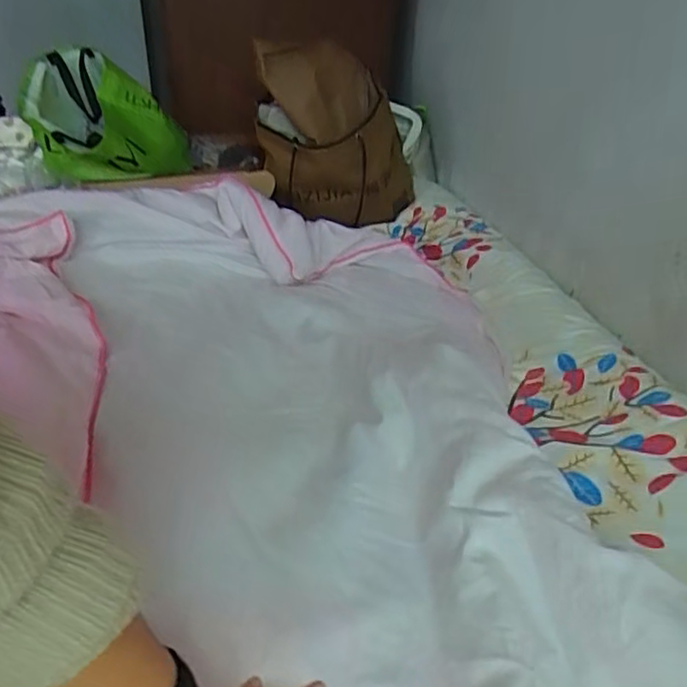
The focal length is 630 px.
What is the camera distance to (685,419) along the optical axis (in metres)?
0.698

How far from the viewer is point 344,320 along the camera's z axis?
3.237ft

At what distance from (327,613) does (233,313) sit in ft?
1.934

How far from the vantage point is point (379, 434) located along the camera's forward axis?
0.731 meters

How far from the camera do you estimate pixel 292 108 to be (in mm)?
1245

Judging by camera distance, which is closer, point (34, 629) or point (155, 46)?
point (34, 629)

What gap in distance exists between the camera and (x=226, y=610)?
1.875ft

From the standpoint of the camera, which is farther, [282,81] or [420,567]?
[282,81]

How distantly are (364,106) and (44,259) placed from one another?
672 mm

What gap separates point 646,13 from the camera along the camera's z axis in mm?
710

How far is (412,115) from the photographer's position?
1.437 metres

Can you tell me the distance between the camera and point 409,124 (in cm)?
147.0

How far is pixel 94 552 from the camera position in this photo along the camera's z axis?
0.997 feet

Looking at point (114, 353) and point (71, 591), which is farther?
point (114, 353)

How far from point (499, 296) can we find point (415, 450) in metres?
0.404

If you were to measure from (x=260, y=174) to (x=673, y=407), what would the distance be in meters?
0.876

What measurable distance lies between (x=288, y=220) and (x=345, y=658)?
0.838 m

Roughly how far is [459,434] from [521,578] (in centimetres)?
16.6

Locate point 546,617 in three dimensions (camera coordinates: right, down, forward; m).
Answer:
(0.166, 0.224, 0.516)

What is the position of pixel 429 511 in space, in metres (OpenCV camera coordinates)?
(0.087, 0.170, 0.638)

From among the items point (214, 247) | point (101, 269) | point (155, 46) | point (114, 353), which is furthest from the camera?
point (155, 46)

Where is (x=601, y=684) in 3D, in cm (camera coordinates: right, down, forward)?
(19.4, 25.7, 47.5)

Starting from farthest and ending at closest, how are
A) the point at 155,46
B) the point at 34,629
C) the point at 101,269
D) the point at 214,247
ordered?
the point at 155,46
the point at 214,247
the point at 101,269
the point at 34,629
